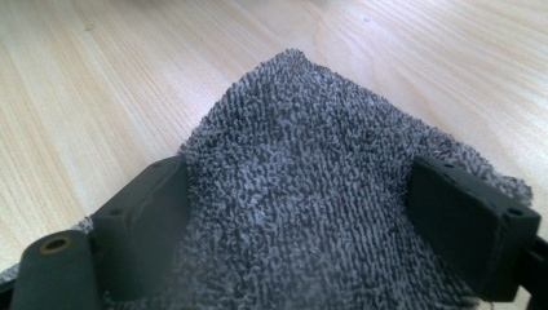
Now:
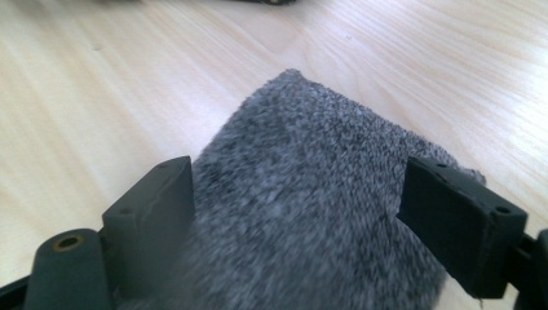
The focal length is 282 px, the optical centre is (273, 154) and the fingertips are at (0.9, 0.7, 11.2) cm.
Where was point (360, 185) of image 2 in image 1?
[367, 193]
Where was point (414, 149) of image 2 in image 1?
[437, 150]
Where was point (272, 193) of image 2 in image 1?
[255, 195]
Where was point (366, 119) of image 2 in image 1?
[379, 111]
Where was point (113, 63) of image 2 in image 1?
[103, 45]
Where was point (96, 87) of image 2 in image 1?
[82, 69]
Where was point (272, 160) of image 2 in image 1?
[259, 159]
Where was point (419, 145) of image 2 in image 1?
[444, 145]
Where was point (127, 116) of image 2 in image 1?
[112, 102]
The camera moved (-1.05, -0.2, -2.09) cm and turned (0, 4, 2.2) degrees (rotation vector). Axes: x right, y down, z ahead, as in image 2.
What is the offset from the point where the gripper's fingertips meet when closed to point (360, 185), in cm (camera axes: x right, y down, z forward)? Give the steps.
Same point in image 1: (367, 193)
Lens distortion: small
Without the rotation = (367, 193) rotated by (0, -4, -2.2) degrees = (347, 189)
Shift in x = 347 − 360 = -13 px
Pixels from centre = 347 − 273 = 74 px
Depth = (focal length × move right − pixels from centre × move ahead) / shift = (282 × (-1.05) − 74 × (-2.09)) / (-13) = (-296.1 − (-154.66)) / (-13) = -141.44 / (-13) = 10.9 cm
Right of the camera = (x − centre x) × depth / focal length = (360 − 273) × 10.9 / 282 = 3.4 cm
Down from the camera = (y − centre y) × depth / focal length = (185 − 154) × 10.9 / 282 = 1.2 cm
Offset = (right, down, depth) − fingertips = (3.4, 1.2, 10.9) − (0.9, 0.7, 11.2) = (2.5, 0.5, -0.3) cm
Would closing now pinch that exact spot? maybe
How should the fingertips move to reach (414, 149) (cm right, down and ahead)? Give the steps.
Same point in image 1: (437, 150)
Lens distortion: small
Without the rotation = (437, 150) rotated by (0, -4, -2.2) degrees = (411, 144)
Shift in y = 144 − 149 = -5 px, too small to triangulate
Depth by eye ≈ 10.8 cm
Right of the camera = (x − centre x) × depth / focal length = (414 − 273) × 10.8 / 282 = 5.4 cm
Down from the camera = (y − centre y) × depth / focal length = (149 − 154) × 10.8 / 282 = -0.2 cm
Offset = (right, down, depth) − fingertips = (5.4, -0.2, 10.8) − (0.9, 0.7, 11.2) = (4.5, -0.9, -0.4) cm
Would closing now pinch that exact spot? maybe
